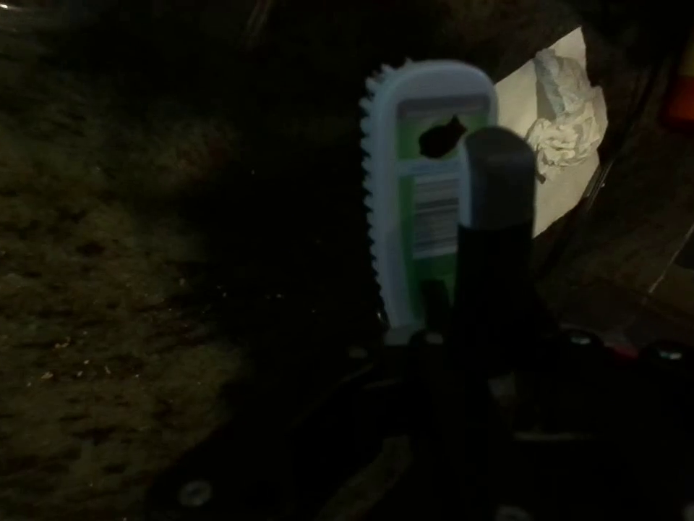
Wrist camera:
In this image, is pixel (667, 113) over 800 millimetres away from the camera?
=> no
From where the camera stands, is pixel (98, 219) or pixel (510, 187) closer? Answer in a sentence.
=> Of the two, pixel (98, 219) and pixel (510, 187), the one nearest the camera is pixel (510, 187).
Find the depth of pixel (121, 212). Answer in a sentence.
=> From the viewpoint of this photo, pixel (121, 212) is 315 millimetres away.
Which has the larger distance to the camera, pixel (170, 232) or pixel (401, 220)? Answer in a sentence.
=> From the camera's viewpoint, the farther of pixel (170, 232) and pixel (401, 220) is pixel (170, 232).
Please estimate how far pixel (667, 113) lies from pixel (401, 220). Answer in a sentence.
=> Measured in 3D, the distance from pixel (667, 113) to pixel (401, 220) is 455 millimetres.
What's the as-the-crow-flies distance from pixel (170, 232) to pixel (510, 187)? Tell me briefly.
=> The distance of pixel (170, 232) from pixel (510, 187) is about 258 millimetres.
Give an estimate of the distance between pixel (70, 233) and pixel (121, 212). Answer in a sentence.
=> Measured point to point, pixel (70, 233) and pixel (121, 212) are 29 millimetres apart.
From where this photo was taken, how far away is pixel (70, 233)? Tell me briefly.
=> The photo places pixel (70, 233) at a depth of 308 millimetres.
